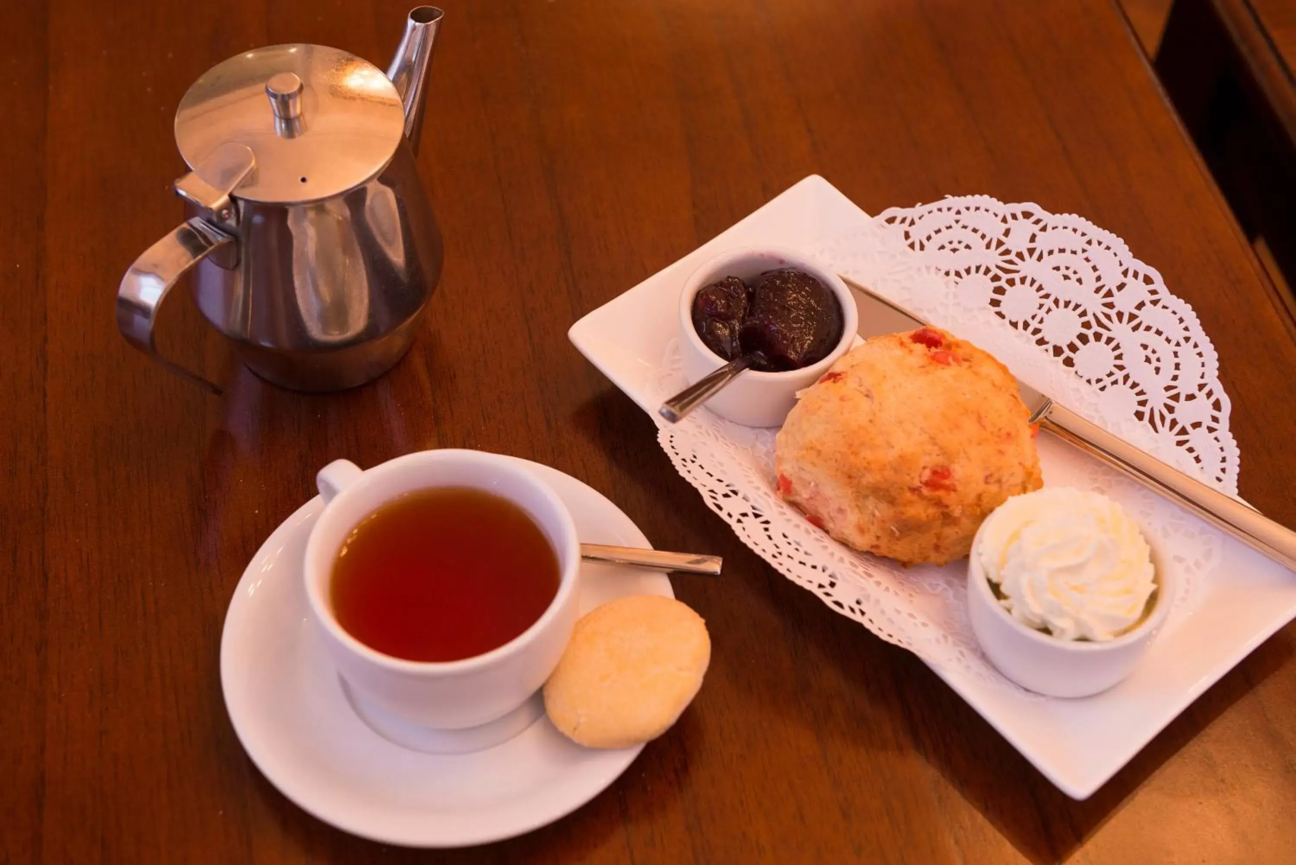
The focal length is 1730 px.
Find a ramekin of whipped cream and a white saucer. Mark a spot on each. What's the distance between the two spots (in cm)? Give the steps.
Ramekin of whipped cream: pixel (1064, 590), depth ≈ 53.4 cm
White saucer: pixel (364, 760), depth ≈ 53.0 cm
Difference in the image plane ≈ 22.2 cm
Depth difference = 53.4 − 53.0 = 0.4 cm
Distance = √(difference in the image plane² + depth difference²) = √(22.2² + 0.4²) = 22.2 cm
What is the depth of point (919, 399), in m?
0.579
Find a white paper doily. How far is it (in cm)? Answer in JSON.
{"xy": [1049, 346], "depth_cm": 65.0}
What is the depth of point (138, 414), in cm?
63.1
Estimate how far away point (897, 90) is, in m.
0.771
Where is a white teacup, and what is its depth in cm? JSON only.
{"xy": [442, 685], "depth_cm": 50.1}
